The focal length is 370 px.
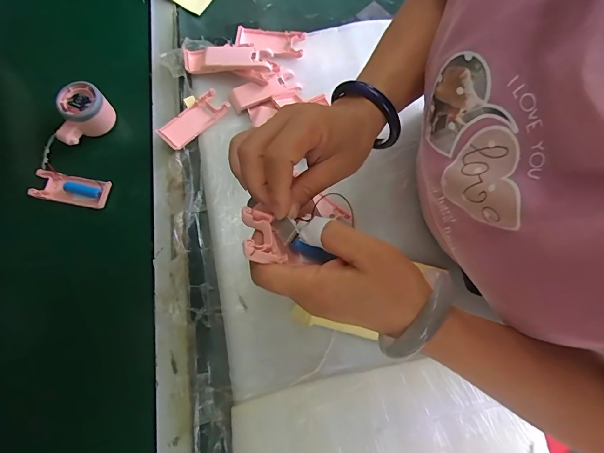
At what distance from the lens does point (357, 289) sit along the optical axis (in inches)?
9.16

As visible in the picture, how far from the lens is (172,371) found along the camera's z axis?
44.2 cm

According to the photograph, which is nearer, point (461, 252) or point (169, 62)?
point (461, 252)

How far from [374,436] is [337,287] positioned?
28.3 cm

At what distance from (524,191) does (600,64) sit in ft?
0.26

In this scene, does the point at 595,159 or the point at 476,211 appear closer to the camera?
the point at 595,159

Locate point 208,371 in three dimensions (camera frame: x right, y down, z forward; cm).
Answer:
(-11.2, 17.4, 44.0)

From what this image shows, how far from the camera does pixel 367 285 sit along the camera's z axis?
0.761 feet

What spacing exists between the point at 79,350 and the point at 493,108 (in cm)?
58.1

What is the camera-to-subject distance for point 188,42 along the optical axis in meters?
0.56

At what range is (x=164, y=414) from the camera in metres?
0.43

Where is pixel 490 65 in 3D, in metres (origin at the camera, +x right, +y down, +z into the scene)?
(0.124, -0.105, 0.240)

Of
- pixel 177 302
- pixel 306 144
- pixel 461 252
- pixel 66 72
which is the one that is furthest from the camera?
pixel 66 72

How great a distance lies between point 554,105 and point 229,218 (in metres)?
0.37

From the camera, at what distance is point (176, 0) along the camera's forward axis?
603 millimetres

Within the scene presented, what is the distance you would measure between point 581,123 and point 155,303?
0.46 meters

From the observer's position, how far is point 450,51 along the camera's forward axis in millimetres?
257

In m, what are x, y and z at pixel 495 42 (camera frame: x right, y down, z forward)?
(0.122, -0.117, 0.231)

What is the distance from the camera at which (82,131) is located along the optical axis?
515 mm

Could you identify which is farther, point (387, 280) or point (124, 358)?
point (124, 358)

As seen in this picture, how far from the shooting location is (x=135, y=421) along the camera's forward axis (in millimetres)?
487

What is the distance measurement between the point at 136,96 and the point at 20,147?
223 mm

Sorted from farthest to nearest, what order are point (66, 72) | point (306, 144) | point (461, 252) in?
point (66, 72) → point (461, 252) → point (306, 144)
